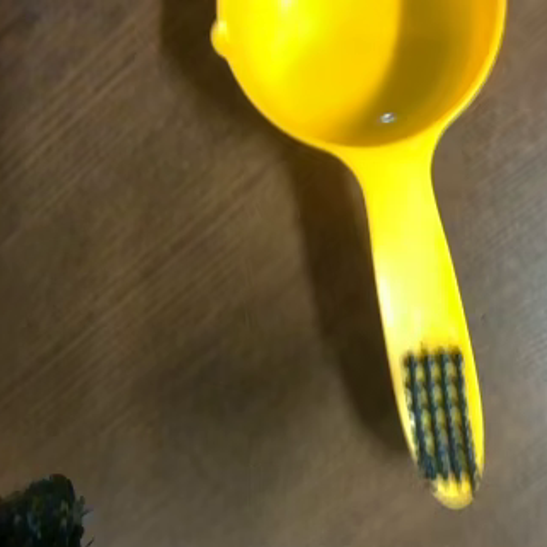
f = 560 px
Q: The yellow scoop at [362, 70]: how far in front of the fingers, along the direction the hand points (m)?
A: 0.097 meters.
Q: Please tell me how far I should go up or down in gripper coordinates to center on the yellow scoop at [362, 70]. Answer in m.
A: Up: 0.067 meters.
